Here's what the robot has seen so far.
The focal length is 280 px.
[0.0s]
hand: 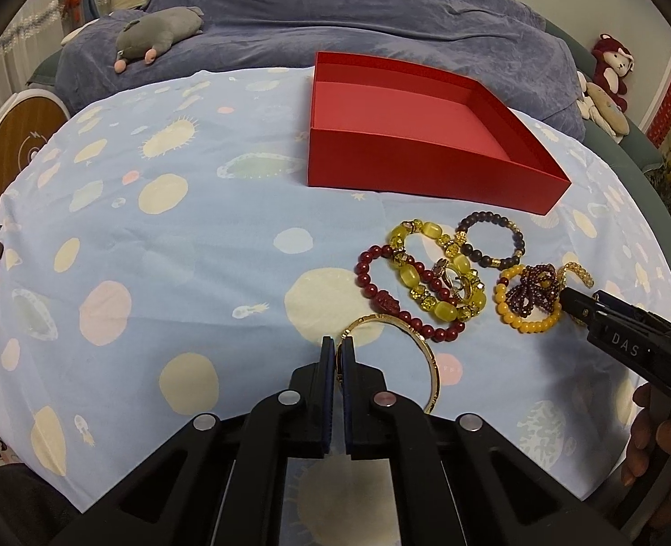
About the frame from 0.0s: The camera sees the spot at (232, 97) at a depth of 11 inches.
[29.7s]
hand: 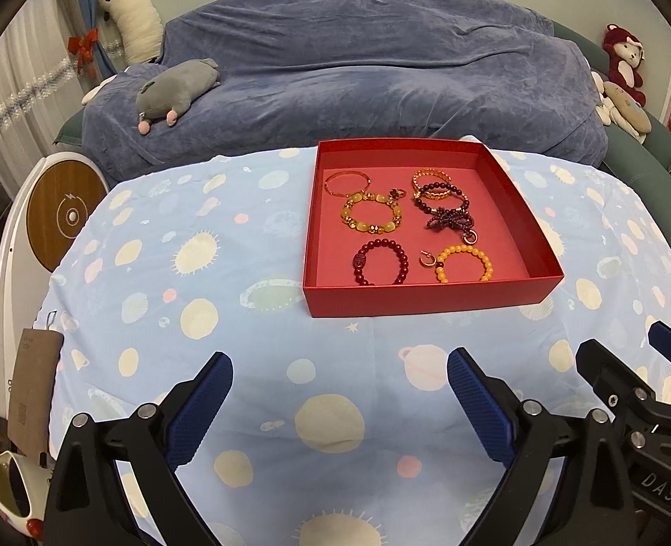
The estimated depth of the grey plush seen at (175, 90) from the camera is 28 inches.
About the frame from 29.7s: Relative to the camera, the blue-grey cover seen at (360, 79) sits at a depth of 30 inches.
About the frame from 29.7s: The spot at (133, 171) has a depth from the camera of 33 inches.
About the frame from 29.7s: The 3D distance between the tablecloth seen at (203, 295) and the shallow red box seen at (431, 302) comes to 9 inches.
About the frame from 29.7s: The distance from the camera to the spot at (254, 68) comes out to 38 inches.
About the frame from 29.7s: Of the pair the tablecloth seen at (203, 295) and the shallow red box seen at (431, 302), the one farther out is the tablecloth.
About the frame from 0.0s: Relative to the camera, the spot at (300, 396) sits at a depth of 3 inches.
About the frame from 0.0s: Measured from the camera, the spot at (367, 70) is 12 inches away.
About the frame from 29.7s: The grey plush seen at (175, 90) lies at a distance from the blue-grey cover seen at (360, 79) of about 26 inches.
